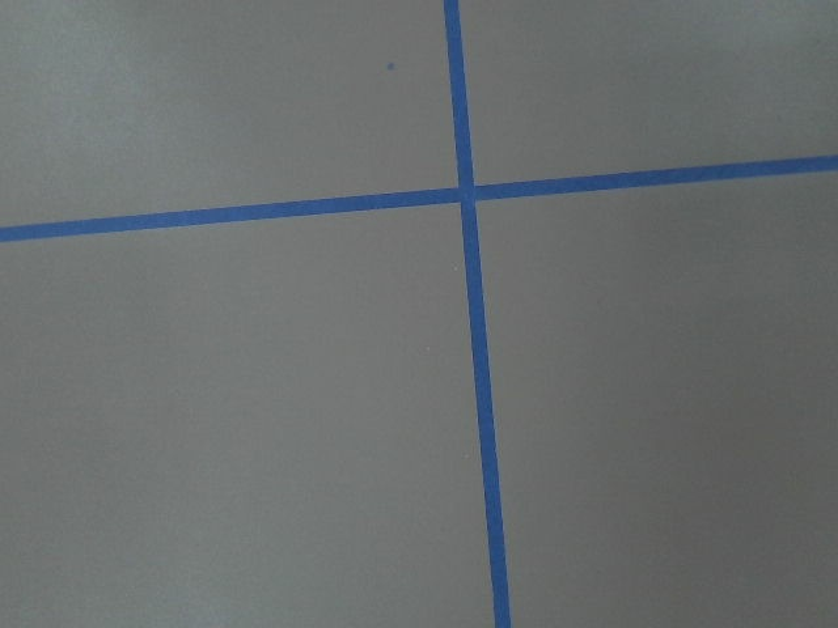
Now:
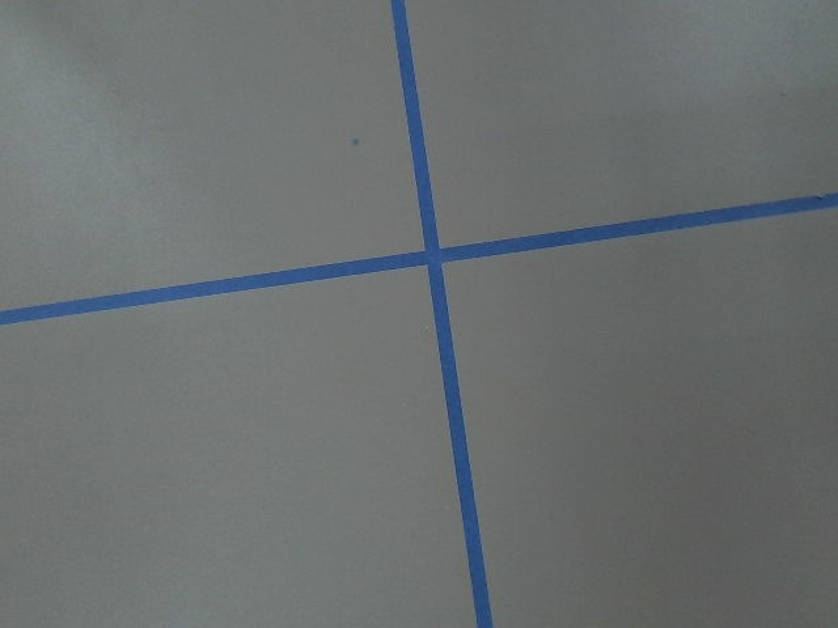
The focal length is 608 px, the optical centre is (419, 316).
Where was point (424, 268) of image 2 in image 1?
[457, 206]
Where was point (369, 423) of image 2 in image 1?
[390, 365]
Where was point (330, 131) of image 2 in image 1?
[364, 53]
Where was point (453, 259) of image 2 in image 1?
[488, 198]
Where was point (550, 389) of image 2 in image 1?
[582, 340]
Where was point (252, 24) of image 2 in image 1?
out of view
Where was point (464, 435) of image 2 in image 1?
[488, 382]
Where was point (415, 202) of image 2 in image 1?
[451, 134]
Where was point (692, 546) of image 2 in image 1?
[718, 509]
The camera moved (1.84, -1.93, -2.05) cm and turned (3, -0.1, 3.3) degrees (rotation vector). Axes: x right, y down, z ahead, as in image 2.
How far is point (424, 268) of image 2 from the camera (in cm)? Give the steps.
In image 1: (457, 206)
Lens distortion: small
Corrected for the turn = (457, 206) rotated by (-3, 0.1, -3.3) degrees = (452, 237)
Shift in y = 237 - 268 = -31 px
Pixels from centre = 237 - 316 = -79 px
Depth = (focal length * move down - pixels from centre * move ahead) / shift = (608 * (-1.93) - (-79) * (-2.05)) / (-31) = (-1173.44 - 161.95) / (-31) = -1335.39 / (-31) = 43.1 cm
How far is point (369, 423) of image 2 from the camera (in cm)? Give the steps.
In image 1: (390, 365)
Lens distortion: small
Corrected for the turn = (390, 365) rotated by (-3, 0.1, -3.3) degrees = (395, 399)
Shift in x = 395 - 369 = 26 px
Pixels from centre = 395 - 419 = -24 px
Depth = (focal length * move right - pixels from centre * move ahead) / shift = (608 * 1.84 - (-24) * (-2.05)) / 26 = (1118.72 - 49.2) / 26 = 1069.52 / 26 = 41.1 cm
